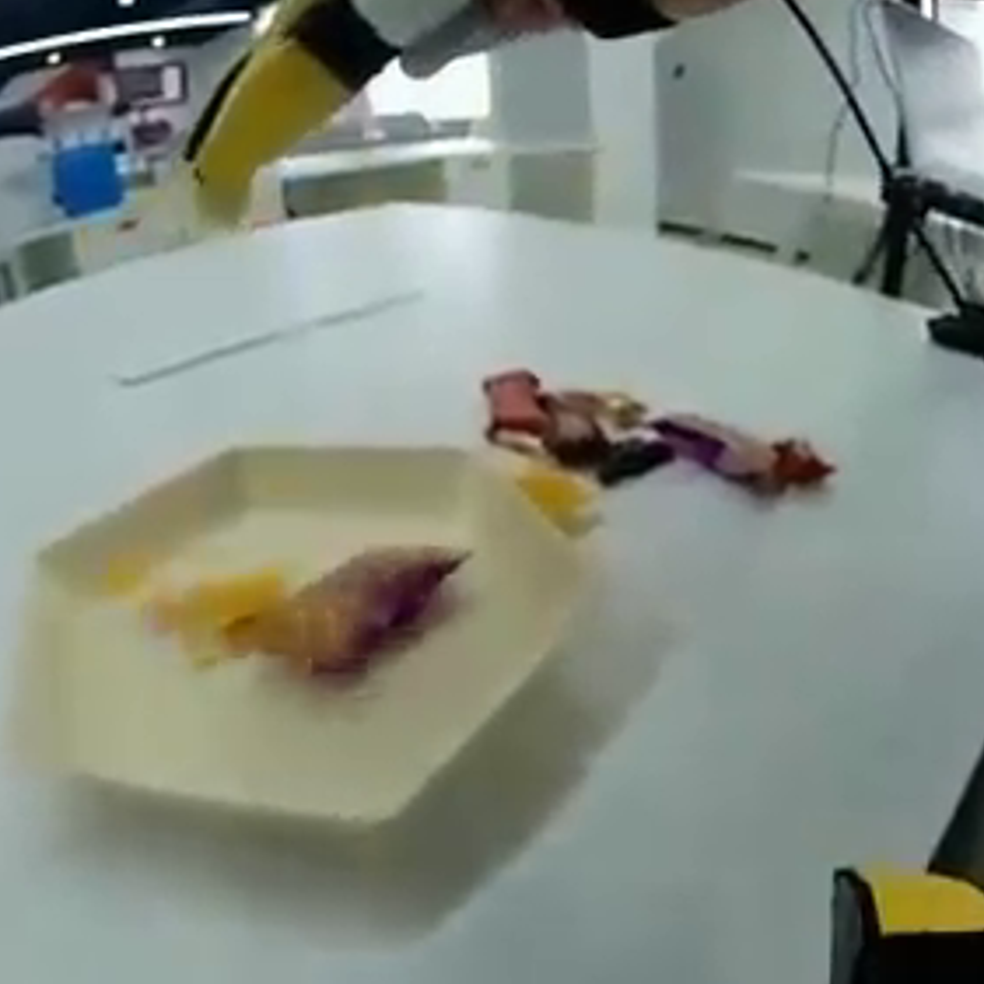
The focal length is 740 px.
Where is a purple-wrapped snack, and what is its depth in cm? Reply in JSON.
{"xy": [372, 600], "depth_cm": 25.8}
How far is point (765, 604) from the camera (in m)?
0.27
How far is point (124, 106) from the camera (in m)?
4.35
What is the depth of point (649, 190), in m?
3.82
